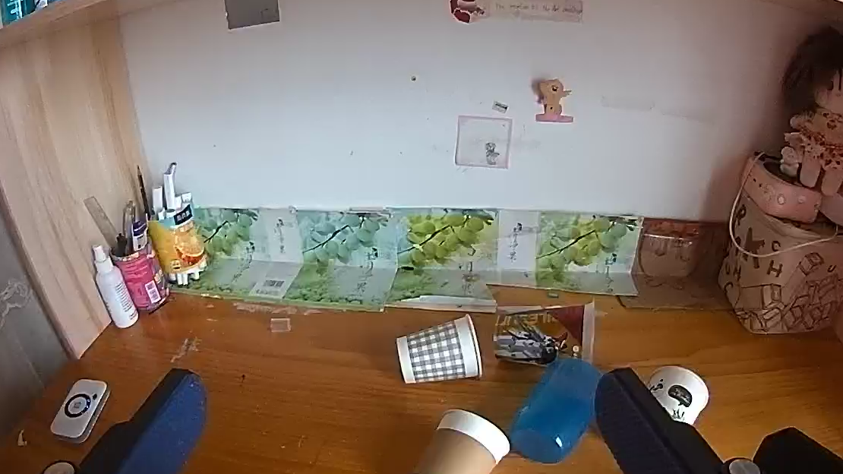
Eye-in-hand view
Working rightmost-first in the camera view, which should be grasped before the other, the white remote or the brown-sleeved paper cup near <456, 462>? the brown-sleeved paper cup
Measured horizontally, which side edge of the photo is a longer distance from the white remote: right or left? right
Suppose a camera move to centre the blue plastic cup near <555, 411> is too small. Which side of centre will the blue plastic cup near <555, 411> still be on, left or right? right
